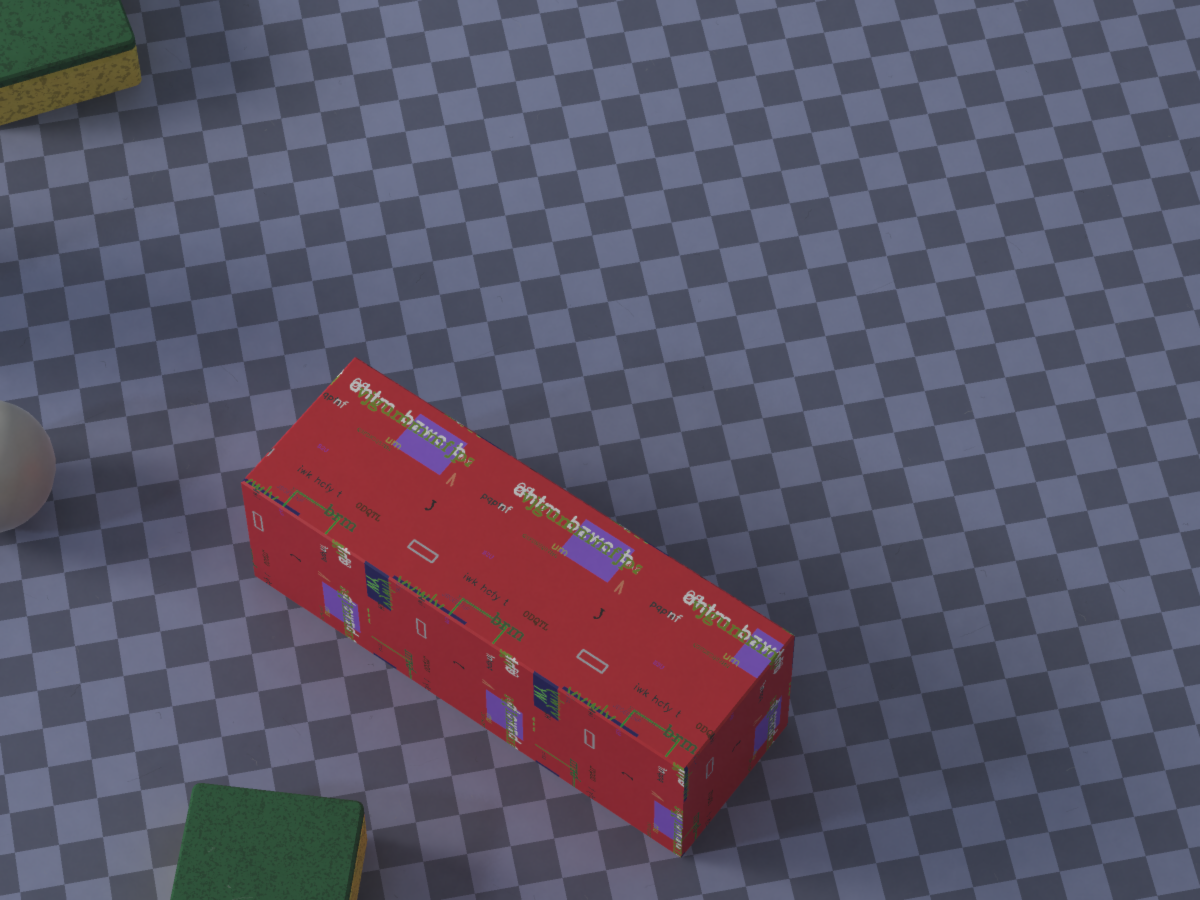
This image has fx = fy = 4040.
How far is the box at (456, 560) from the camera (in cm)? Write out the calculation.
Actual size ≈ 20.2 cm
Endpoints: (277, 442), (758, 760)
Size in pixels = sqrt((758 - 277)^2 + (760 - 442)^2) = 577 px
Depth = focal length * actual size / size in pixels = 4040 * 20.2 / 577 = 141.4 cm
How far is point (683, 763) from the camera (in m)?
1.354
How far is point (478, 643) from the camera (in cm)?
138.3
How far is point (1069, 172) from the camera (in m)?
1.562
